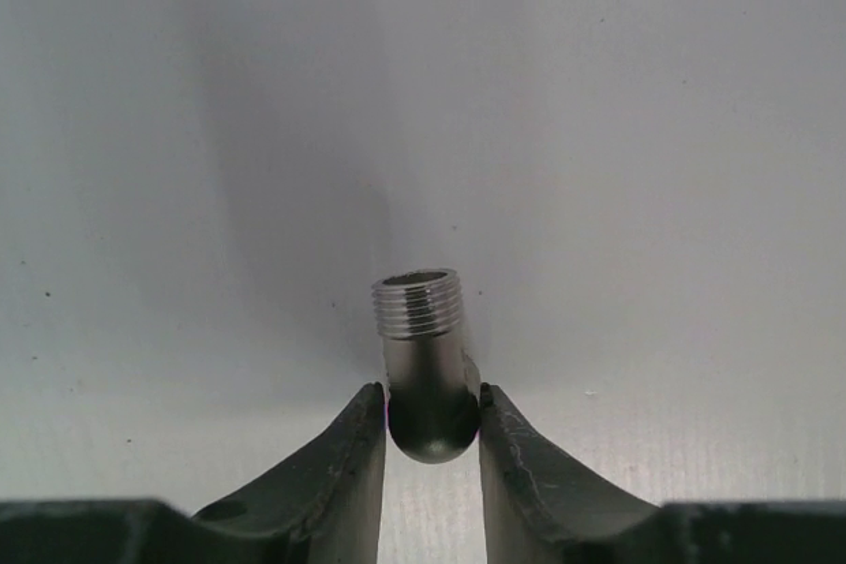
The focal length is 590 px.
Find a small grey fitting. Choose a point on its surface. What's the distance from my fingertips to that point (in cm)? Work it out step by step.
Where the fingertips would meet: at (432, 400), depth ≈ 14.9 cm
Small grey fitting: at (433, 376), depth ≈ 13.2 cm
Forward = object depth - fingertip depth = 13.2 - 14.9 = -1.7 cm
Right of the fingertips ≈ 0.0 cm
Down from the fingertips ≈ -0.7 cm
Total distance = √(forward² + right² + down²) = √((-1.7)² + 0.0² + (-0.7)²) = 1.8 cm
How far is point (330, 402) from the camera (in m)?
0.159
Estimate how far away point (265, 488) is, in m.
0.085
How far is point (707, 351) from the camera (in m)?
0.159
